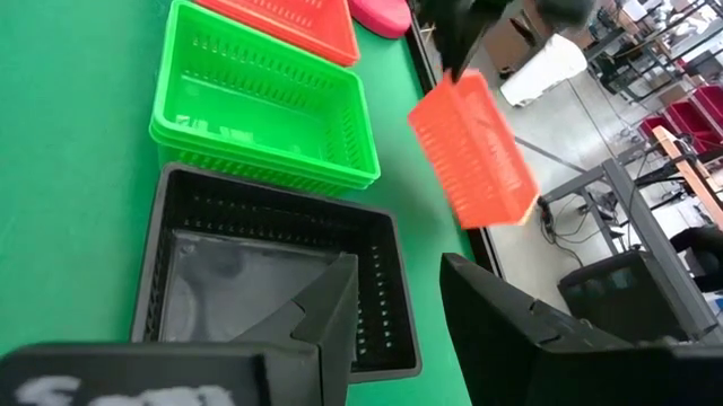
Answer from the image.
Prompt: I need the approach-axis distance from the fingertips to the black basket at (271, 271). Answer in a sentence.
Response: To be level with the black basket at (271, 271), the gripper must still advance 5.0 in.

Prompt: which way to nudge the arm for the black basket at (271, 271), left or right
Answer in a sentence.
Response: The side of the gripper that the black basket at (271, 271) is on is the left.

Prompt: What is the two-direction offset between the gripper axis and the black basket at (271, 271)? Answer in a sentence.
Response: The alignment correction needed for the black basket at (271, 271) in the gripper's frame is 3.0 in left and 3.1 in down.

